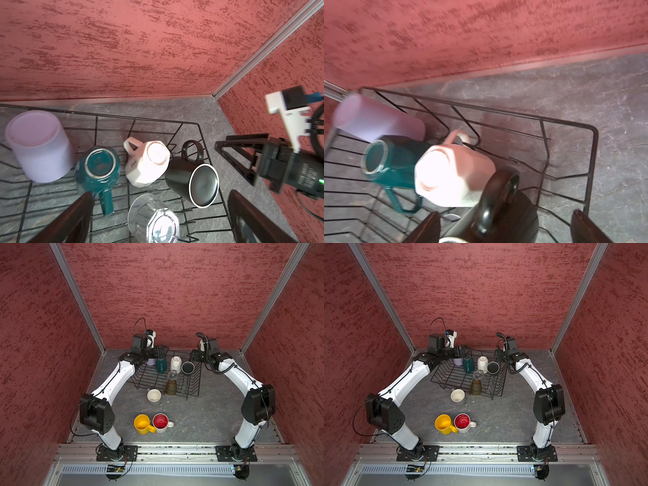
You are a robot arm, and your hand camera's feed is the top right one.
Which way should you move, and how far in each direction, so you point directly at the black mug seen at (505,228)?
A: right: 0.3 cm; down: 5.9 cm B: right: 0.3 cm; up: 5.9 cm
A: right: 0.3 cm; down: 5.9 cm

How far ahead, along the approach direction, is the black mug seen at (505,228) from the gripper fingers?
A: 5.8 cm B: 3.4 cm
B: 3.4 cm

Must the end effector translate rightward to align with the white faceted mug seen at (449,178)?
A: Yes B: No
B: No

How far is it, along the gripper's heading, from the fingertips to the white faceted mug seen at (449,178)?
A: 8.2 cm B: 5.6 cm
A: 8.2 cm

